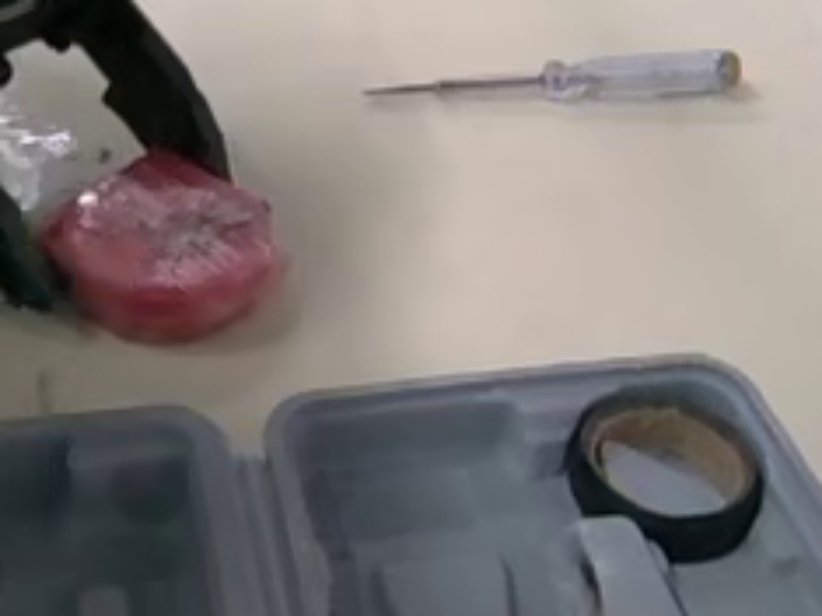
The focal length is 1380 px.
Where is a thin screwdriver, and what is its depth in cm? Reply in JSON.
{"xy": [676, 71], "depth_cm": 45.3}
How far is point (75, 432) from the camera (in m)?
0.303
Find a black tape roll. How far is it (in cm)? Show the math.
Location: (645, 421)
Edges: (577, 423), (754, 522)
Size in pixels = sqrt((754 - 577)**2 + (522 - 423)**2) = 203 px
True size ~ 4.3 cm
Distance from the camera = focal length * true size / size in pixels = 1380 * 4.3 / 203 = 29.2 cm
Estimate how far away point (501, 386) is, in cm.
31.9
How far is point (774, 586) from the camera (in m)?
0.286
